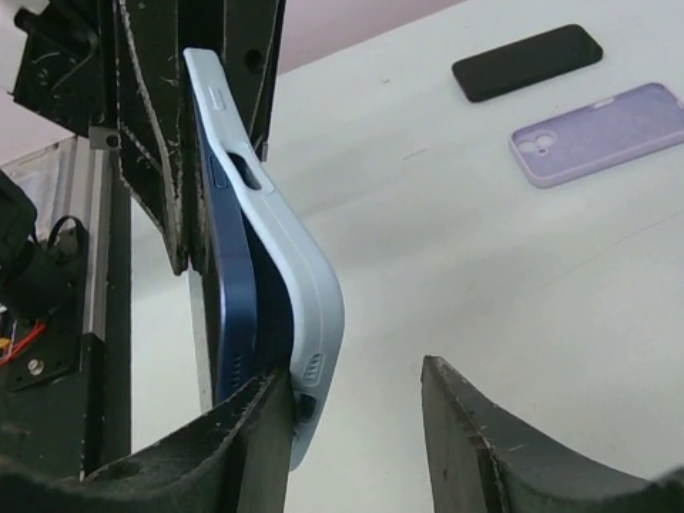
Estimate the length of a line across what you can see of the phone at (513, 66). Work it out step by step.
Physical size ≈ 14.7 cm
Endpoints: (460, 84), (593, 39)
Size in pixels = sqrt((593 - 460)^2 + (84 - 39)^2) = 140 px
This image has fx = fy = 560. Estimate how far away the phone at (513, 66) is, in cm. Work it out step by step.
Depth = focal length * physical size / size in pixels = 560 * 14.7 / 140 = 58.8 cm
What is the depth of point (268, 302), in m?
0.129
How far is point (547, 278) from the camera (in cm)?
43.3
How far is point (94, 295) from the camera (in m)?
0.549
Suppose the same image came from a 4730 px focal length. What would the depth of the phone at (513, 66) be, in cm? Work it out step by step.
Depth = focal length * physical size / size in pixels = 4730 * 14.7 / 140 = 496.6 cm
